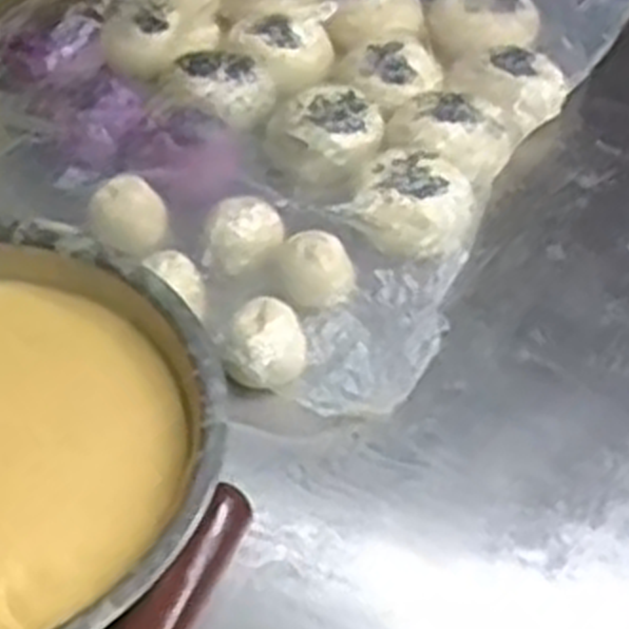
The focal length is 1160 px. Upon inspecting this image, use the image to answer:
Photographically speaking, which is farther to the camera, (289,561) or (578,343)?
(578,343)

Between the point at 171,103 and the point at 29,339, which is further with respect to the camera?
the point at 171,103

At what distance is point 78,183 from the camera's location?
0.86 metres

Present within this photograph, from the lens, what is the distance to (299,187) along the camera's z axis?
88.6 centimetres

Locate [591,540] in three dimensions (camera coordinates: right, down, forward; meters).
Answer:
(0.168, 0.137, 0.696)

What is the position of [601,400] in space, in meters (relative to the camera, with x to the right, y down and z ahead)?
(0.195, 0.058, 0.780)

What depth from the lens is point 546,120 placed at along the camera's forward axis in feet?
3.19

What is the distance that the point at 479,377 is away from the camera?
0.78 meters

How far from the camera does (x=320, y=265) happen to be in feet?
2.63

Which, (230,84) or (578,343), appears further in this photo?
(230,84)

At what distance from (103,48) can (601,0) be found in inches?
19.08

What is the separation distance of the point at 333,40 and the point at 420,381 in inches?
15.10

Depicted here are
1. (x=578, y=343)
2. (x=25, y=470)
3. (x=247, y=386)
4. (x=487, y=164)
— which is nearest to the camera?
(x=25, y=470)

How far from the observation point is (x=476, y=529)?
692 mm

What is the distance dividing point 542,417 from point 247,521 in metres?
0.22

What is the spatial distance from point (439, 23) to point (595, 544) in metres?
0.55

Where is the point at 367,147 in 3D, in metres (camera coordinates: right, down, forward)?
(0.042, -0.132, 0.911)

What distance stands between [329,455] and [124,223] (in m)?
0.24

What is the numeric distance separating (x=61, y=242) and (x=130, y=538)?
21.1 cm

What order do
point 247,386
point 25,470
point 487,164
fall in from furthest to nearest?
point 487,164 > point 247,386 > point 25,470

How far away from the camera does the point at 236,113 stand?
0.95 meters

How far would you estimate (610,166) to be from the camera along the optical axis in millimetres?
943

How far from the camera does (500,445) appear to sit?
0.75 m
